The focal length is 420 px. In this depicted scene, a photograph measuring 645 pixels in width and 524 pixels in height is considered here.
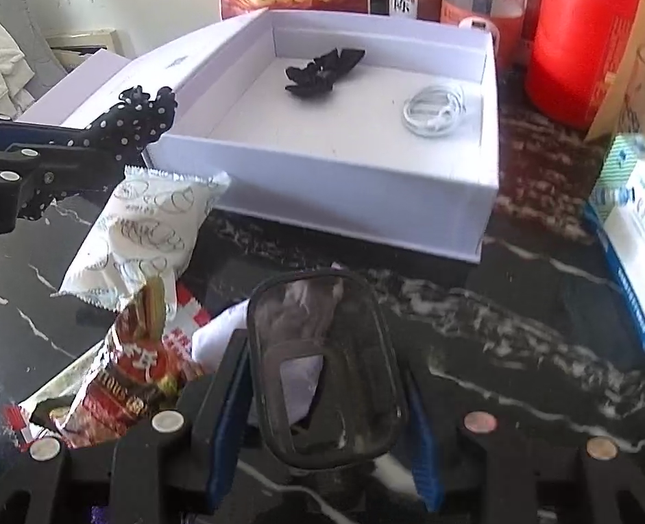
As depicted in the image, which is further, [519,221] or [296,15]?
[296,15]

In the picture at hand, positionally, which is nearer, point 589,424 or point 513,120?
point 589,424

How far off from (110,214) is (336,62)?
255mm

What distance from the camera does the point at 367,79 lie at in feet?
1.23

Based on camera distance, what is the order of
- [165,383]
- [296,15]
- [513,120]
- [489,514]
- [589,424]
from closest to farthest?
[489,514], [165,383], [589,424], [513,120], [296,15]

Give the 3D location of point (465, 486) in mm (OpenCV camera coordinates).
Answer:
(25, 41, 65)

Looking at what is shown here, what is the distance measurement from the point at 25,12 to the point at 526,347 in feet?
3.61

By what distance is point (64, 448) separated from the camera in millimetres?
66

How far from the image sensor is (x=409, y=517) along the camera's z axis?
0.17 m

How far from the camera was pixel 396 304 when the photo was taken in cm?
23.5

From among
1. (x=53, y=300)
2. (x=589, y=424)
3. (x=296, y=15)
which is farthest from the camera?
(x=296, y=15)

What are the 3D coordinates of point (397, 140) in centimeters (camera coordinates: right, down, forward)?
(5.9, -9.4, 31.6)

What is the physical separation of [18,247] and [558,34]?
48.4 centimetres

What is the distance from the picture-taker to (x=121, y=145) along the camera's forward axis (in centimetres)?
17.4

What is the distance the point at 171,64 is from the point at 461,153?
0.862 feet

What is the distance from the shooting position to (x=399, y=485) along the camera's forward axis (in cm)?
17.6

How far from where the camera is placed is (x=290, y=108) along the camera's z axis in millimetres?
350

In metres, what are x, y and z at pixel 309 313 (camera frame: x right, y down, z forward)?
(-0.004, 0.015, 0.121)

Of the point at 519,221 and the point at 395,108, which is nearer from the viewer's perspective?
the point at 519,221

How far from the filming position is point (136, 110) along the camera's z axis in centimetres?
17.1

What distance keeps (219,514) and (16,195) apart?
160mm

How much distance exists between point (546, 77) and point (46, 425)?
1.469 ft

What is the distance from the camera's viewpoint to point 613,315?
218 millimetres
